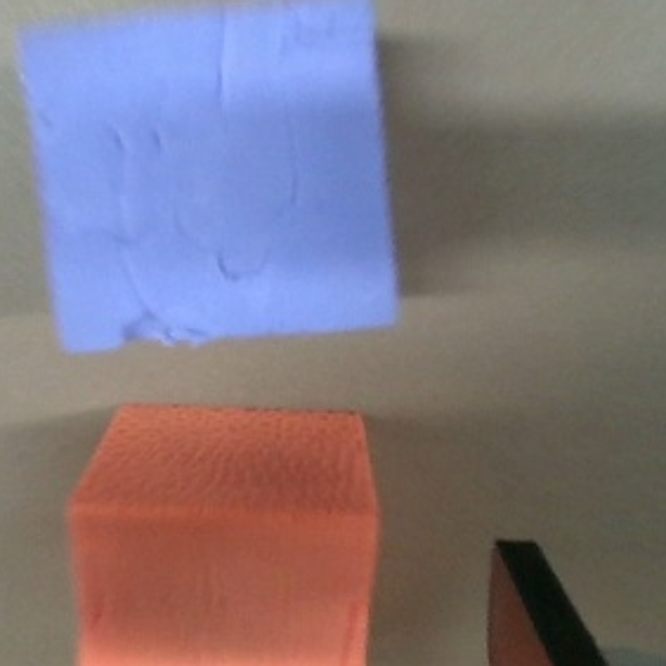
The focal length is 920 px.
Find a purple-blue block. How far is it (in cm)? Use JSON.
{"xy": [211, 168], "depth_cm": 16.0}
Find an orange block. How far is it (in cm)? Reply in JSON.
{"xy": [220, 518], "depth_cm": 17.1}
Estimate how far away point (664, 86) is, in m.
0.214
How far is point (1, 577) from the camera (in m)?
0.237
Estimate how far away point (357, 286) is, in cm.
16.2
